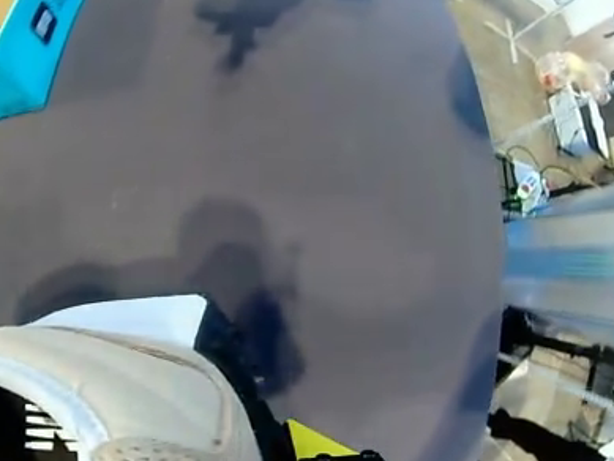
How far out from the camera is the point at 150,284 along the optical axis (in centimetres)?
33.7

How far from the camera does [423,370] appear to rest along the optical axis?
39.7 centimetres

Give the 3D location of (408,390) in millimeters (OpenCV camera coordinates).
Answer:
(140, 202, 389)

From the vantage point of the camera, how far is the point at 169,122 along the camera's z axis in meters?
0.365

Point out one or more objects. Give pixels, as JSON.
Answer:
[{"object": "shoe", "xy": [131, 446]}]

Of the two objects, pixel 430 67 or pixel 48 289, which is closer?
pixel 48 289

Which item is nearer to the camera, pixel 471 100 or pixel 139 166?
pixel 139 166

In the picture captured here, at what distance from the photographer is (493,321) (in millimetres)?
432

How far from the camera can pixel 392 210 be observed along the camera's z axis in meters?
0.411

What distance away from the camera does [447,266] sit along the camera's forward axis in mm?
421

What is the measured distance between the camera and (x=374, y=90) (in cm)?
43.1

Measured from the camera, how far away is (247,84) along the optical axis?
39.2 centimetres

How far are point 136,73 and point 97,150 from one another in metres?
0.118

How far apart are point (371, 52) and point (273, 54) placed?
0.144 m

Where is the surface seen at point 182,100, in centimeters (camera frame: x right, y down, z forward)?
(-14.5, -16.7, 37.2)

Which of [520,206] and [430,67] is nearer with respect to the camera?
[430,67]

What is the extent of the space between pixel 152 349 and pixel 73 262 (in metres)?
0.330

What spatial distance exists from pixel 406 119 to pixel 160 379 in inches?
17.74
